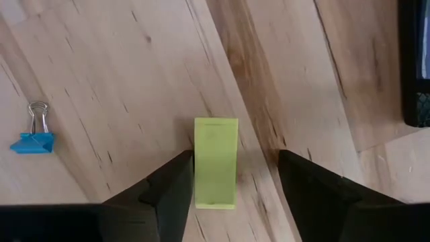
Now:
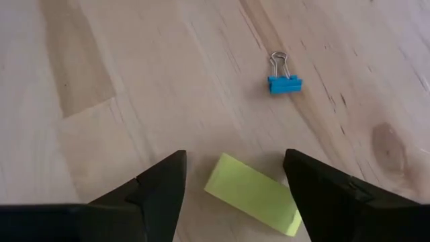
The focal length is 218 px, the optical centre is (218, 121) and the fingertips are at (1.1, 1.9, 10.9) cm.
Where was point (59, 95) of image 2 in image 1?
out of view
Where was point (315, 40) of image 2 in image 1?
[80, 90]
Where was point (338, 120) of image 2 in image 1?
[105, 177]
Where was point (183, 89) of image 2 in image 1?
out of view
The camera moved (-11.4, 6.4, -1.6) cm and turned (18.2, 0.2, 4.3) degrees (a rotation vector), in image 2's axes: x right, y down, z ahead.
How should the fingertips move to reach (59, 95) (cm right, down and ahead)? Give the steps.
Match in image 1: out of view, so can't triangulate
Depth ≈ 11.0 cm
Right of the camera ≈ -8.2 cm
Down from the camera ≈ -1.3 cm
Offset = (right, down, depth) - fingertips = (-8.2, -1.3, 11.0) - (1.1, 1.9, 10.9) = (-9.3, -3.2, 0.1) cm
Would the fingertips close on that exact spot? no
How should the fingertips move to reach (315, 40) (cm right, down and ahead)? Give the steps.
Match in image 1: (80, 90)
Lens distortion: small
Without the rotation = (80, 90) rotated by (-18.2, -0.2, -4.3) degrees = (78, 171)
Parallax in x = 78 - 315 = -237 px
Pixels from centre = 78 - 218 = -140 px
Depth = (focal length · move right - pixels from centre · move ahead) / parallax = (218 · (-11.4) - (-140) · (-1.6)) / (-237) = (-2485.2 - 224) / (-237) = -2709.2 / (-237) = 11.4 cm
Right of the camera = (x - centre x) · depth / focal length = (315 - 218) · 11.4 / 218 = 5.1 cm
Down from the camera = (y - centre y) · depth / focal length = (40 - 121) · 11.4 / 218 = -4.2 cm
Offset = (right, down, depth) - fingertips = (5.1, -4.2, 11.4) - (1.1, 1.9, 10.9) = (4.0, -6.1, 0.5) cm
Would the fingertips close on that exact spot? no
